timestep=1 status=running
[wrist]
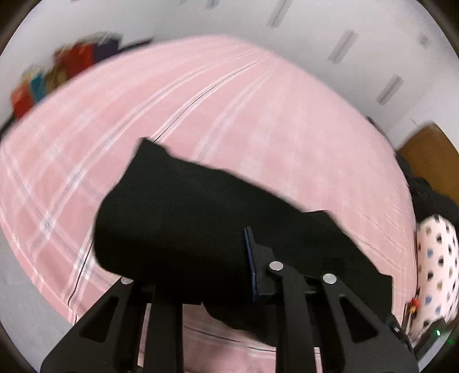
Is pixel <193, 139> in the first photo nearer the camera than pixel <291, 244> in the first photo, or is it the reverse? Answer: pixel <291, 244> in the first photo
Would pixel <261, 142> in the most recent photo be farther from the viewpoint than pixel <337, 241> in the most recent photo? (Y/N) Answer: Y
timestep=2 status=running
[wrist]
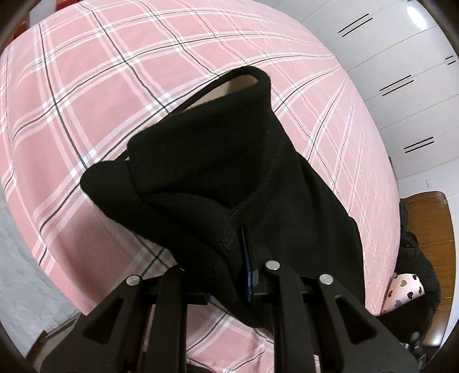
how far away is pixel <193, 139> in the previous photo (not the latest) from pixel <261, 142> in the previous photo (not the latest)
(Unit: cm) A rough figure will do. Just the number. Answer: 13
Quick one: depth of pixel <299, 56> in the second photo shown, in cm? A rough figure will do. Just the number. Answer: 37
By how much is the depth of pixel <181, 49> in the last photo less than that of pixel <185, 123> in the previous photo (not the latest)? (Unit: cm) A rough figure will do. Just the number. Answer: 13
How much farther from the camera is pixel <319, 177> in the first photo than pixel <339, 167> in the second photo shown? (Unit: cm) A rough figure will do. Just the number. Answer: 6
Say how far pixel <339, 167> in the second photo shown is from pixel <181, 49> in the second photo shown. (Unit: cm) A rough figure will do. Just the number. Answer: 32
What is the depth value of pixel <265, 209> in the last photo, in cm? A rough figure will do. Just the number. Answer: 16
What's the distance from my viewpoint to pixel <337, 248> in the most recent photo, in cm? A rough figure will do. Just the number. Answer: 20
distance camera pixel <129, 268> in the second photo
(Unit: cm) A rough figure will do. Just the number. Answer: 9
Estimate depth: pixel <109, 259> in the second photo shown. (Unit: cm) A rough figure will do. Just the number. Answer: 9
